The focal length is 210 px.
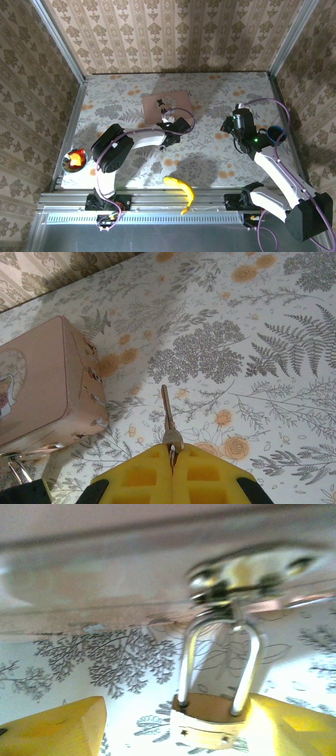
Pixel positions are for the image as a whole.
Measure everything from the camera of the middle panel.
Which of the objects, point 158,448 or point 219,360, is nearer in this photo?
point 158,448

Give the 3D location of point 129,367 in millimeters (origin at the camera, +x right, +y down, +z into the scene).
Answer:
(-67, -17, 343)

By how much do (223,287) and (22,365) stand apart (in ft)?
1.118

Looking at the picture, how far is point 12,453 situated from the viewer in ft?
0.881

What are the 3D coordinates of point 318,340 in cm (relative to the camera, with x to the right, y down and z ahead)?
(19.6, -4.8, 26.6)

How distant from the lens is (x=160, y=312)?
0.372m

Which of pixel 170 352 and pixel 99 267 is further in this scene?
pixel 99 267

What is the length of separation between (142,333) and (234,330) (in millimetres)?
157

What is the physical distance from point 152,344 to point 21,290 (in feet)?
1.380

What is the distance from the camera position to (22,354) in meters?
0.306

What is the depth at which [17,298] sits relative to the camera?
0.534 m

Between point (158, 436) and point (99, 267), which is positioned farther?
point (99, 267)

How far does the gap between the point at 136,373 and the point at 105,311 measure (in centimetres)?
17.4

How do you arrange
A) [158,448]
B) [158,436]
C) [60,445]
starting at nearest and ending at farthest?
[158,448] < [158,436] < [60,445]

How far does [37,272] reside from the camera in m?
0.482

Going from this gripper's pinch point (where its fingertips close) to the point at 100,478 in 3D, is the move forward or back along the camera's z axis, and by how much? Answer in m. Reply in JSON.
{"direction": "back", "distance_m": 0.029}

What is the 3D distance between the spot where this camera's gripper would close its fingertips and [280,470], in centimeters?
18.9

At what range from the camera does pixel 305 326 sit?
0.918ft

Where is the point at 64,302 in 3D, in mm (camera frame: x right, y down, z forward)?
(-248, -178, 479)

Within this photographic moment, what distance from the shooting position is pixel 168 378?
0.313 metres

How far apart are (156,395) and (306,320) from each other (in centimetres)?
23.7

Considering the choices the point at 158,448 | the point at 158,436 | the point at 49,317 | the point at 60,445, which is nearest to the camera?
the point at 158,448

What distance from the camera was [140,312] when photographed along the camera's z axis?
1.271 ft

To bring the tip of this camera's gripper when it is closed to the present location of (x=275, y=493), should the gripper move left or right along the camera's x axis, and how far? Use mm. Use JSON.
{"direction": "right", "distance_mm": 112}

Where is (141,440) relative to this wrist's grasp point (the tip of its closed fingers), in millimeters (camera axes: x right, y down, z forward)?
(-40, 52, 192)

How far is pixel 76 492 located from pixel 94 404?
126mm

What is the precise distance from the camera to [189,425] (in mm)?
274
